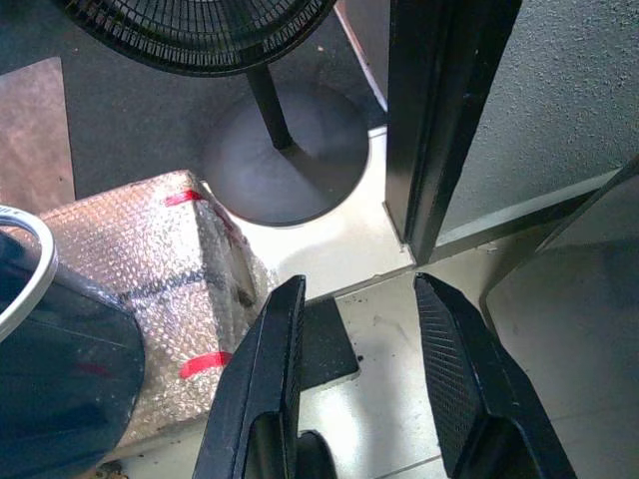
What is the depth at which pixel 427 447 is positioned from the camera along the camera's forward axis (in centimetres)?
66.7

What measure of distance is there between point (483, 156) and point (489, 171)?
0.048 metres

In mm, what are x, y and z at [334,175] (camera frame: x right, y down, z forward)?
(25, -116, 788)

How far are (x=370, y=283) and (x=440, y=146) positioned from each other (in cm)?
37.9

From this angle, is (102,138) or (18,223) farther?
(102,138)

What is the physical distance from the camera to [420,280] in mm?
111

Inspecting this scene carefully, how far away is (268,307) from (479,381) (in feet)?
0.149

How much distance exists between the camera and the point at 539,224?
30.15 inches

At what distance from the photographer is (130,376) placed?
431 millimetres

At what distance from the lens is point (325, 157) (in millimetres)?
805

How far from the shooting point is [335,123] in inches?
33.04

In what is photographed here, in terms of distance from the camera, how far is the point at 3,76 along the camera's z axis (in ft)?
3.359

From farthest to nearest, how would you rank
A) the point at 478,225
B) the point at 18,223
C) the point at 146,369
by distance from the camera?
the point at 478,225
the point at 146,369
the point at 18,223

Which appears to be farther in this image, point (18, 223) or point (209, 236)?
point (209, 236)

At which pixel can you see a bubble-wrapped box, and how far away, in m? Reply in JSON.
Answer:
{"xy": [150, 270], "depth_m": 0.493}

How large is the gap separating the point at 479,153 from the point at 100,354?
443 mm

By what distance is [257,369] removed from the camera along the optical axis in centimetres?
7.5

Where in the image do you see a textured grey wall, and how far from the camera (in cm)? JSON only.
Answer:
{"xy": [579, 90], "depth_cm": 38.8}

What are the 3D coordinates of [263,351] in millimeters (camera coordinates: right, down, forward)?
(-11, 23, 79)
